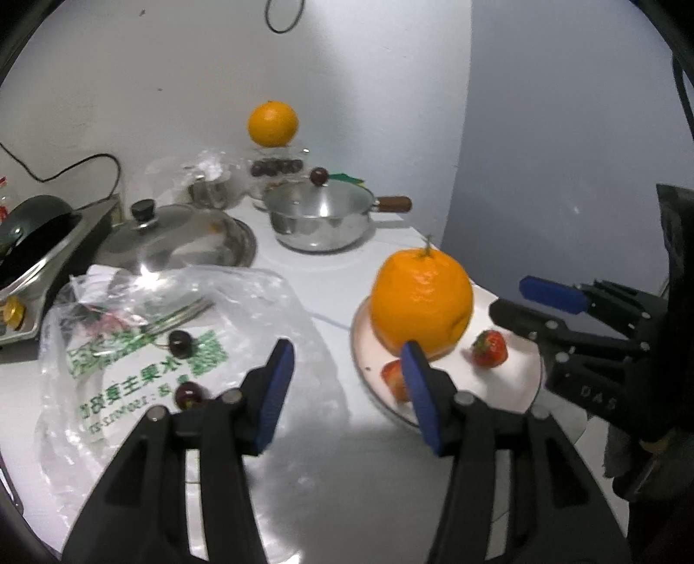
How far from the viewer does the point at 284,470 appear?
0.493 feet

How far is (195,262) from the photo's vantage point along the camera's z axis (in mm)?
301

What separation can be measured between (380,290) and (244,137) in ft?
1.70

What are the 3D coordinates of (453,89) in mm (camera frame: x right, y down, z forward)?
(311, -551, 574)

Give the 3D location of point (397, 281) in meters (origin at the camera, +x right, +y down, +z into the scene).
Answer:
(0.039, 0.001, 0.197)

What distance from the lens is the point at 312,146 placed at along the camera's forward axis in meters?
0.58

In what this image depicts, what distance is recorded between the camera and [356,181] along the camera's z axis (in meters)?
0.59

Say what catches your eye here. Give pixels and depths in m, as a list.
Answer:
- black knob (144, 210): 0.282 m

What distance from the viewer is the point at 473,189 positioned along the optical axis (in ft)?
1.56

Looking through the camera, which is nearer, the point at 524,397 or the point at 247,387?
the point at 247,387

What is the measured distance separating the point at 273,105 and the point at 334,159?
253mm

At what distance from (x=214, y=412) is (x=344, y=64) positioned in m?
0.68

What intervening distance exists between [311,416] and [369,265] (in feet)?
0.74

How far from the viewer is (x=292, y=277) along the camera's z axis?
1.089 feet

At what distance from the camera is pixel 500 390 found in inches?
7.65

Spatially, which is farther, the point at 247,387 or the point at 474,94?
the point at 474,94

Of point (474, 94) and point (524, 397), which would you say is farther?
point (474, 94)

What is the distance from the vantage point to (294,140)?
1.823 feet
